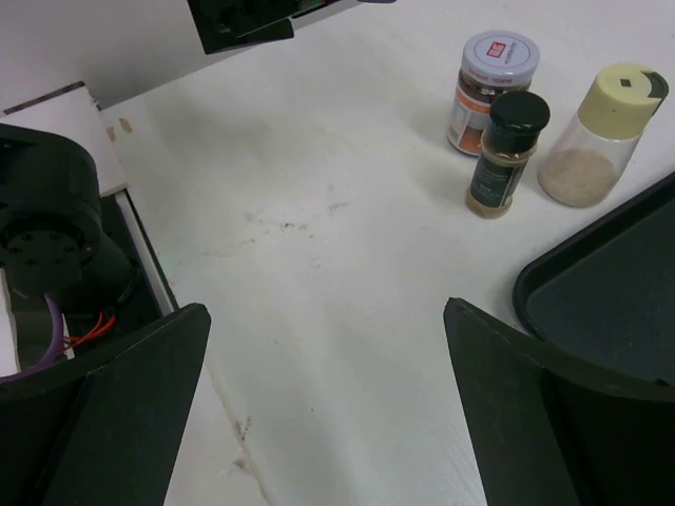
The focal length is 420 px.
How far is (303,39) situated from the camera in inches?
21.04

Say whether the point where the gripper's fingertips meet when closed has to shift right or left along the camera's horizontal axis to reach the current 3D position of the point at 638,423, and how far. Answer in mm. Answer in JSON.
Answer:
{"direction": "right", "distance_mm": 43}

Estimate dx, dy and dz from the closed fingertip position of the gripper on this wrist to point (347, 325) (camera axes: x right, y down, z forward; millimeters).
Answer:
(11, 35, 178)

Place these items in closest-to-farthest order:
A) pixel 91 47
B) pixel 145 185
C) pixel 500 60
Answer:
pixel 500 60 → pixel 145 185 → pixel 91 47

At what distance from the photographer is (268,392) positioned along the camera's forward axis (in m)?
0.305

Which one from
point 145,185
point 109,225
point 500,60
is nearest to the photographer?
point 500,60

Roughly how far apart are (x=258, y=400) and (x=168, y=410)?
0.651 ft

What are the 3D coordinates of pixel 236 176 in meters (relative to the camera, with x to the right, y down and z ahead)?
(-0.104, -0.081, 0.418)

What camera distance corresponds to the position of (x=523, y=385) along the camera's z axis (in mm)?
86

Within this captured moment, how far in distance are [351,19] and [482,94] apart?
0.956ft

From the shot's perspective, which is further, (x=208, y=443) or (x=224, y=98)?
(x=224, y=98)

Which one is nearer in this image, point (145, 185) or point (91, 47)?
point (145, 185)

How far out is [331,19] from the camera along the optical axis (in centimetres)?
55.4

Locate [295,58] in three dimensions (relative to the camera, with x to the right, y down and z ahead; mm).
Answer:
(-54, -247, 514)

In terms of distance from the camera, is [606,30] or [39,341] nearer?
[39,341]

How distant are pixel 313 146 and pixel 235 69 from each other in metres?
0.176

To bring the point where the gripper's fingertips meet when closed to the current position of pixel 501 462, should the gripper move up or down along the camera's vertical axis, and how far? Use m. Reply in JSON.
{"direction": "down", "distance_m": 0.030}

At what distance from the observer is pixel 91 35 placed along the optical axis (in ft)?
1.593

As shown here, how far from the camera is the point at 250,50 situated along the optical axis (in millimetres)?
533

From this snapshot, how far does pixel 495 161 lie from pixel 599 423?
286mm

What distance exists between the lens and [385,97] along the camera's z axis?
0.464 m

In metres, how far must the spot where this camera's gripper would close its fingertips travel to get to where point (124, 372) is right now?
0.072

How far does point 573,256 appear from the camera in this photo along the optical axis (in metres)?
0.331

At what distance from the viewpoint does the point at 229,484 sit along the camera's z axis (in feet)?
0.884

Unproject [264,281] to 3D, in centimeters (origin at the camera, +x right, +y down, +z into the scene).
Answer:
(-6.4, 2.1, 35.3)

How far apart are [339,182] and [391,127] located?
93 mm

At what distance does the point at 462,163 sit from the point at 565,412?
0.364 meters
